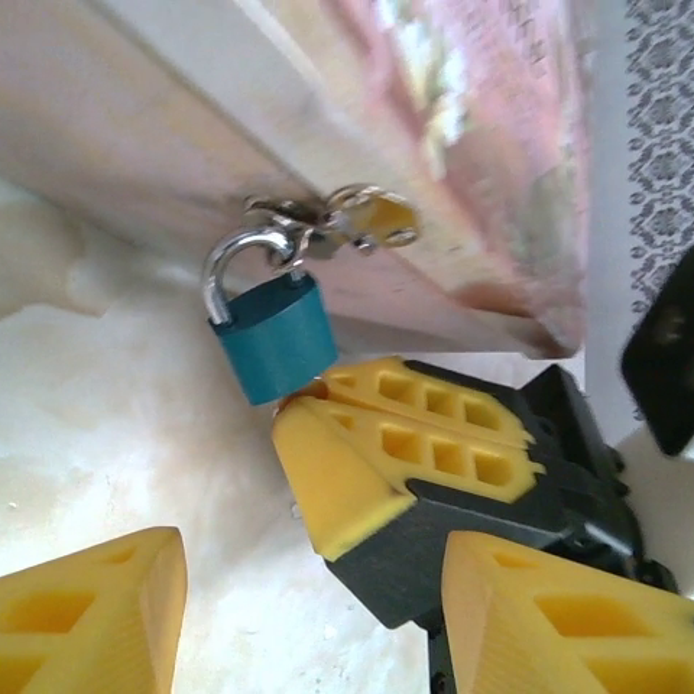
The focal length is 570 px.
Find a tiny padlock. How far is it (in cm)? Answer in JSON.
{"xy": [272, 331], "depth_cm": 11.8}
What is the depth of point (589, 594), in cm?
7.0
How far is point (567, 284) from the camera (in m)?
0.174
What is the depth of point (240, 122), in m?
0.084
